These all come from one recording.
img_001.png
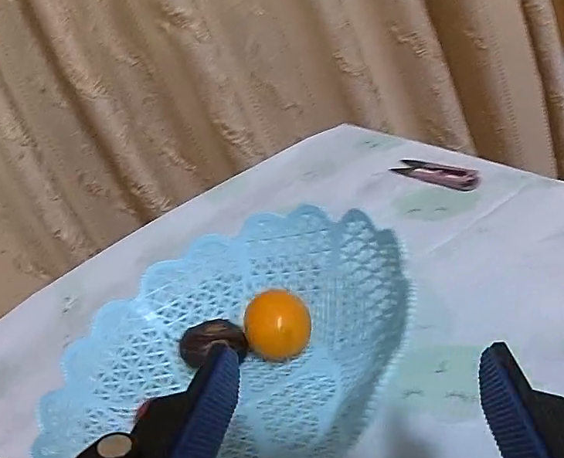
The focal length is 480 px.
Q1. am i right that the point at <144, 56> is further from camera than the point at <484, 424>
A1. Yes

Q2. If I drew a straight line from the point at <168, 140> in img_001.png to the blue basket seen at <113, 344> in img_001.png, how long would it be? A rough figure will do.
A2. ~54 cm

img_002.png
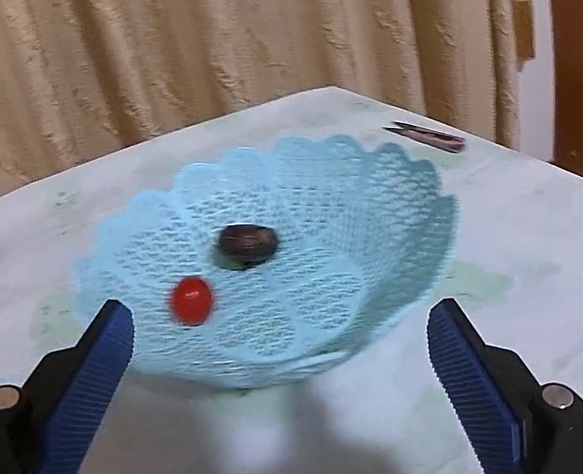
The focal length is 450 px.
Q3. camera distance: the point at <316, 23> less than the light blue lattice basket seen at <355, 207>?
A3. No

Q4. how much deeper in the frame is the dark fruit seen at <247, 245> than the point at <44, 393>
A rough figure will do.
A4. ~21 cm

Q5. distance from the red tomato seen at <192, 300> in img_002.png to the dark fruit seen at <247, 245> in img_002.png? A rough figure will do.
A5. ~5 cm

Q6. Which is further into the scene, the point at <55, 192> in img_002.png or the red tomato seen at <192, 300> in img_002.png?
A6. The point at <55, 192> in img_002.png

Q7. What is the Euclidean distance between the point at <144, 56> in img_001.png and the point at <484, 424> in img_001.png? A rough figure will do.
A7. ~72 cm

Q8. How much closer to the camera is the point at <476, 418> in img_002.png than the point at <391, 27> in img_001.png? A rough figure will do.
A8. 68 cm

